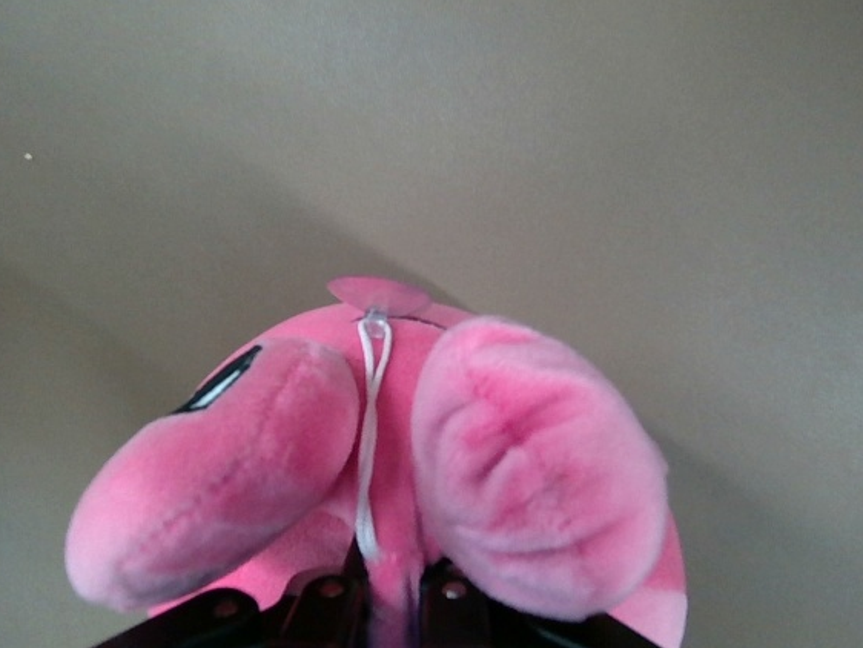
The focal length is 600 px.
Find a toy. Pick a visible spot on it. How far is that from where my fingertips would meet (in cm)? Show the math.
Where the fingertips would meet: at (411, 548), depth ≈ 16.4 cm
Toy: at (452, 479), depth ≈ 11.1 cm
Ahead = object depth − fingertip depth = 11.1 − 16.4 = -5.3 cm
Right of the fingertips ≈ 1.1 cm
Down from the fingertips ≈ -3.2 cm
Straight-line distance = √(ahead² + right² + down²) = √((-5.3)² + 1.1² + (-3.2)²) = 6.3 cm
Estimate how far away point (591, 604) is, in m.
0.102
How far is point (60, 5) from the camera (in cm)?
24.4
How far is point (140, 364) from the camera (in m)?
0.269
